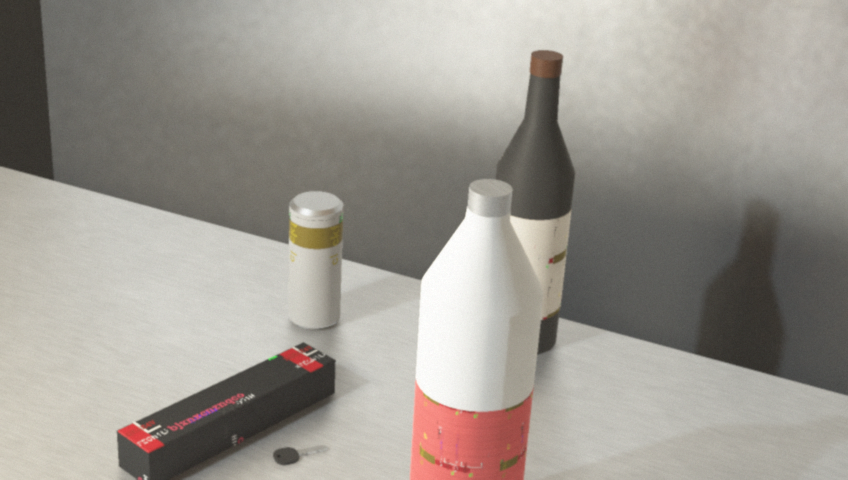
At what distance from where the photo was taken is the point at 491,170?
1.659 m

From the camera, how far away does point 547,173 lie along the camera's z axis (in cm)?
123.9

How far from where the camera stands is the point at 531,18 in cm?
155.7

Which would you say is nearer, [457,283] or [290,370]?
[457,283]

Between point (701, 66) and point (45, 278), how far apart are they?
75.8 cm

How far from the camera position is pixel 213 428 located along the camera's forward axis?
113.0 centimetres

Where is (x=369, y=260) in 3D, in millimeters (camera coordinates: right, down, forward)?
(-74, 28, 1794)

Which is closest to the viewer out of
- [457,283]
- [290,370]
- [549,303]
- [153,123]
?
[457,283]

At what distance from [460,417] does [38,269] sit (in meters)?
0.656

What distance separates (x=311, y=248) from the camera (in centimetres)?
129.9

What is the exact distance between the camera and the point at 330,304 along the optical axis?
52.54 inches

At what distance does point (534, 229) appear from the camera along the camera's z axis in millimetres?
1259

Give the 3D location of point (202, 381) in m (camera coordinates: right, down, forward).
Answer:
(-0.209, 0.133, 1.248)

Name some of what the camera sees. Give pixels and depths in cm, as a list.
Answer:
- bottle [477, 348]: 92.6 cm
- can [315, 259]: 130.5 cm

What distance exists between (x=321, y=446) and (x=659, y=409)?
1.064ft

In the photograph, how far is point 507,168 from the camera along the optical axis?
49.28 inches

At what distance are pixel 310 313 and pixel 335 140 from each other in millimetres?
459

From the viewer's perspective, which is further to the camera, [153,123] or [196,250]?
[153,123]
